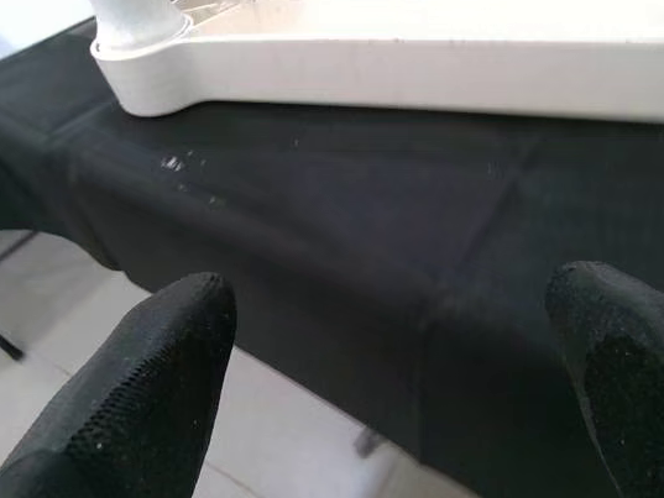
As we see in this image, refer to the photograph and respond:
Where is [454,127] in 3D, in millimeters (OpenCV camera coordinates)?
(59, -58, 236)

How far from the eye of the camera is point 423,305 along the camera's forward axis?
0.576 ft

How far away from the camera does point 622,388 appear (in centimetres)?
7.3

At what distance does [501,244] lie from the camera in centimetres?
18.4

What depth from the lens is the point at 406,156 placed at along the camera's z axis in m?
0.229

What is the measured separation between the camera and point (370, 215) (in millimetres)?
208

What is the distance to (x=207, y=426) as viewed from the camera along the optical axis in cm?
8.3

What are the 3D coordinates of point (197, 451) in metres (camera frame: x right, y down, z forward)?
(-0.021, 0.032, 0.080)

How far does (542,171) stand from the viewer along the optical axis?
20.5cm

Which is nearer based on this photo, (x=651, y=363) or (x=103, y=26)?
(x=651, y=363)

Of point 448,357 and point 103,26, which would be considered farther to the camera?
point 103,26

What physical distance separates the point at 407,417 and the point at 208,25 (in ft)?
0.807

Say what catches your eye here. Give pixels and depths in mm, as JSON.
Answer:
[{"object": "upright leg", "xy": [126, 0], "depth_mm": 263}]

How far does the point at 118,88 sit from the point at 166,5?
0.056 meters

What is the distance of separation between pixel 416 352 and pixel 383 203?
0.064m

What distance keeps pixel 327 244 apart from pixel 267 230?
0.029m

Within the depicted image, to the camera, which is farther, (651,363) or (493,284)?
(493,284)

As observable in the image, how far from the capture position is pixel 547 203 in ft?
0.634
